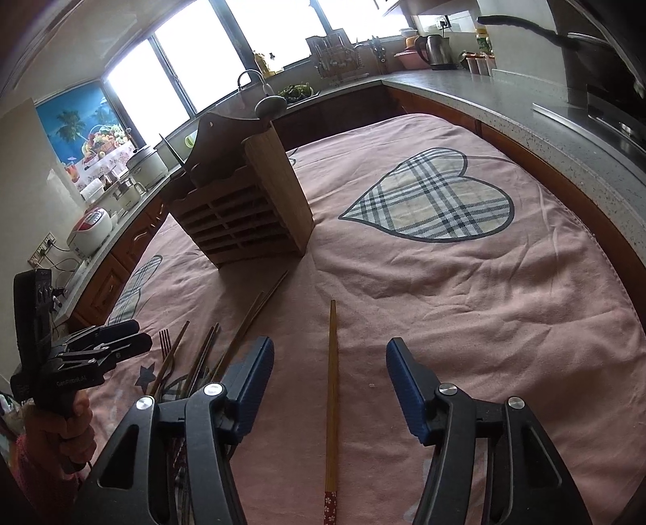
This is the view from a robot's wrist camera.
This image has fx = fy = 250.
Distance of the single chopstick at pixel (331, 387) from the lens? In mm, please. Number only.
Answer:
158
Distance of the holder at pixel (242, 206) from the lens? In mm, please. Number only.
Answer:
235
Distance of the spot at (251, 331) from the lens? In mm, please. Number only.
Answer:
223
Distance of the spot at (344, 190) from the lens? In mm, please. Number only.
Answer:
338
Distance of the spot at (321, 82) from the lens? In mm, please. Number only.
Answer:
1323
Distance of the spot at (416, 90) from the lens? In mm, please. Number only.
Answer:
567
